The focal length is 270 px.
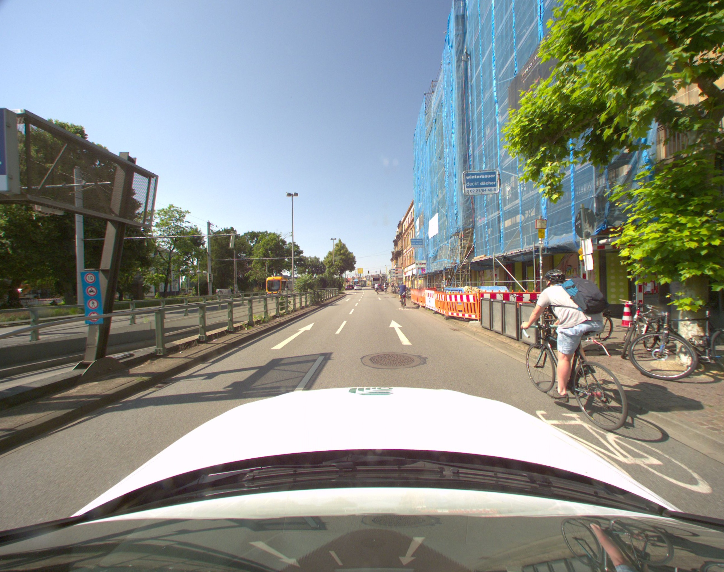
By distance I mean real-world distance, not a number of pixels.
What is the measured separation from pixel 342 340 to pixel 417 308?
11.3m

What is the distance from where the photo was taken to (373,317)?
13.0 metres

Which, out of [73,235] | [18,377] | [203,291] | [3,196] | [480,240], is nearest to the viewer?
[3,196]

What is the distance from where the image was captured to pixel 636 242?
4.27m

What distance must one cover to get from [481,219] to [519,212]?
3701 mm

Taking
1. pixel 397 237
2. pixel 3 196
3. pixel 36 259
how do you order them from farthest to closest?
pixel 397 237 > pixel 36 259 > pixel 3 196

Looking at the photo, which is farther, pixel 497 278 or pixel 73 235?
pixel 73 235

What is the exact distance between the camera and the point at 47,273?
25.3 metres

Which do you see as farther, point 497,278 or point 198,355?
point 497,278

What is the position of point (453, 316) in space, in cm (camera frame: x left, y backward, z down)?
(-361, -1134, 132)

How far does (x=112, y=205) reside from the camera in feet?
16.5

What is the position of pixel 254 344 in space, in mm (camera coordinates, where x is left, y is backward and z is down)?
(3181, -7615, 1662)

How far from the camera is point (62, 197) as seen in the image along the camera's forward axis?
13.5 ft

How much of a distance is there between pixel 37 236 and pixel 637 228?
30.8 m

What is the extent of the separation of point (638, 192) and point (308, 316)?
13.5 m

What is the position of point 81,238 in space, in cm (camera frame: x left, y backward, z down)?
(1981, -1878, -317)

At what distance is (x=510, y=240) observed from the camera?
38.4 feet

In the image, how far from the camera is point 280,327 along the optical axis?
10.9 meters

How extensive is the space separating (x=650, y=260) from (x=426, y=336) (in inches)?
202

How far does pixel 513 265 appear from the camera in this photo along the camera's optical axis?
15571 mm

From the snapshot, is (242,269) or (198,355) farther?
(242,269)

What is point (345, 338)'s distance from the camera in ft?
25.7

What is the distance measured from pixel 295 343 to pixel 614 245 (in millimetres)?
7375
